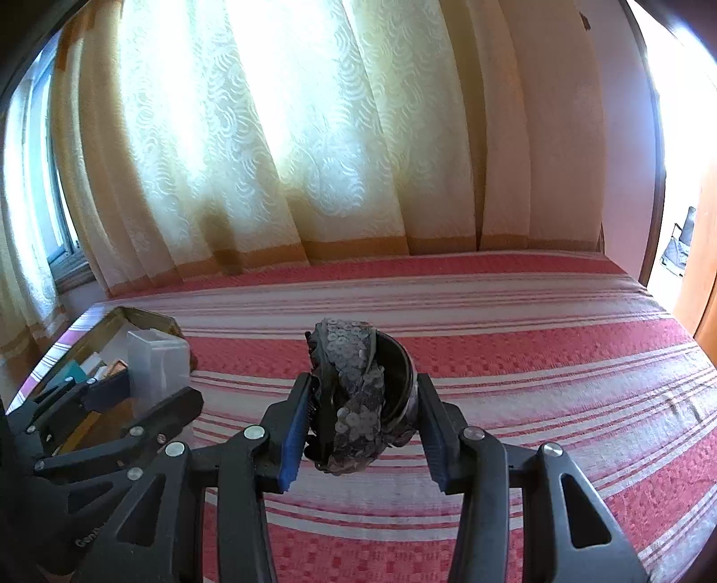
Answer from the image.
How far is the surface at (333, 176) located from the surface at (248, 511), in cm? Close to 36.1 centimeters.
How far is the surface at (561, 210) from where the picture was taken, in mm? 321 millimeters, roughly.
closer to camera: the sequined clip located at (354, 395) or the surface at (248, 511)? The surface at (248, 511) is in front.
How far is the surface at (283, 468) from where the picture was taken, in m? About 0.067 meters from the camera.
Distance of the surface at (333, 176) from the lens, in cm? Roughly 33.1 centimeters.
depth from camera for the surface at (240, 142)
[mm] It's roughly 291 millimeters from the lens.
